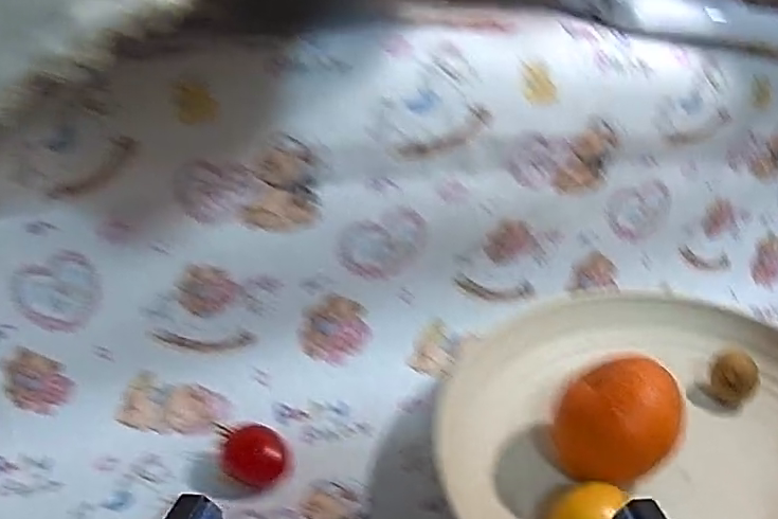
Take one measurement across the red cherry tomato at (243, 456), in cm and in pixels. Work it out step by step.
Actual size: about 2.5 cm
Opposite edges: (220, 456), (288, 456)
Size in pixels = 288 - 220 = 68 px
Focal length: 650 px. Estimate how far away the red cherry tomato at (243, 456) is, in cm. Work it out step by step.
Depth = focal length * actual size / size in pixels = 650 * 2.5 / 68 = 23.9 cm
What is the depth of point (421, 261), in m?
0.27
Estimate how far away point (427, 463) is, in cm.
24.9
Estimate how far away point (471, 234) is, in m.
0.27
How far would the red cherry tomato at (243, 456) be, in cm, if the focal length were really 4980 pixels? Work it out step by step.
Depth = focal length * actual size / size in pixels = 4980 * 2.5 / 68 = 183.1 cm
